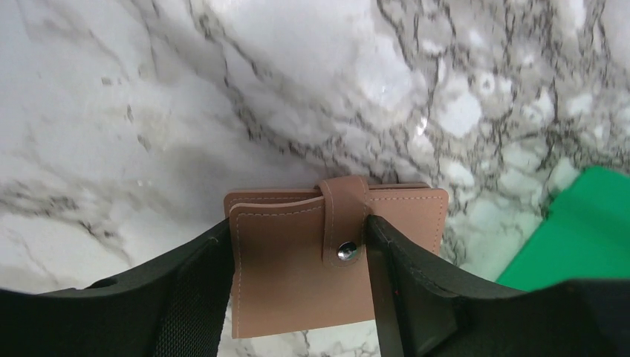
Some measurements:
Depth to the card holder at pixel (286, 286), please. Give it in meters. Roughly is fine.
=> Around 0.15 m.
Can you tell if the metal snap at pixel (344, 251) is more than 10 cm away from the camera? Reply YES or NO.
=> YES.
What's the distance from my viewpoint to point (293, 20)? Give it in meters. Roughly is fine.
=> Around 0.13 m.
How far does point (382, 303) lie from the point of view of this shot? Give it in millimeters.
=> Around 116 mm.
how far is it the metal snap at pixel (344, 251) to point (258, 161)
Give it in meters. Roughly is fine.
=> Around 0.06 m.
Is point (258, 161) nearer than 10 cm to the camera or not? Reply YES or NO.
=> NO.
